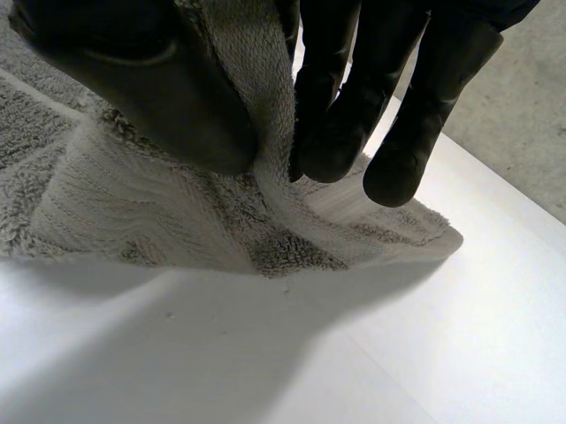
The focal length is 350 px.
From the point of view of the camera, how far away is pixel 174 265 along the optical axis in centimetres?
16.3

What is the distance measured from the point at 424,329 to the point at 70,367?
0.630 ft

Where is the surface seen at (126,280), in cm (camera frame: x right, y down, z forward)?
(-6.7, 3.1, 15.2)

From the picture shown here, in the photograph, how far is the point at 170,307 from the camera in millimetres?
153

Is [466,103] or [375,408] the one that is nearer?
[375,408]

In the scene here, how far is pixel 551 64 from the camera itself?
514 mm

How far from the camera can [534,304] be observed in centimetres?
30.9

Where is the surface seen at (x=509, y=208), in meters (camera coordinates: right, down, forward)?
(0.328, -0.002, 0.493)

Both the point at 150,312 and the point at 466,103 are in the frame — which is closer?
the point at 150,312

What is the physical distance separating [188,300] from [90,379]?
0.157ft

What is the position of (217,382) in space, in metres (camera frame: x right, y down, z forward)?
(-0.026, 0.071, 0.141)

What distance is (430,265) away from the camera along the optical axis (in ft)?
0.911

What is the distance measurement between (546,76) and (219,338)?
0.622 m

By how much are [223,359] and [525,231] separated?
0.454 metres

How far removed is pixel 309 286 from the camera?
19.6 centimetres

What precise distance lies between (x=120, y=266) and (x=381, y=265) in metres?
0.170

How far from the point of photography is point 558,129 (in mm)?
532

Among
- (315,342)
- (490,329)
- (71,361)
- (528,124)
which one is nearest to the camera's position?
(71,361)

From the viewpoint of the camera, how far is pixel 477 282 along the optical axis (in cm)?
29.1

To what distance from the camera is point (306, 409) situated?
149mm

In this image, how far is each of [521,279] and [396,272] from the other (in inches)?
6.81

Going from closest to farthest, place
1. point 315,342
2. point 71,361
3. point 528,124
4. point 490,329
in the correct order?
point 71,361
point 315,342
point 490,329
point 528,124

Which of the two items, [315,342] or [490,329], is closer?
[315,342]
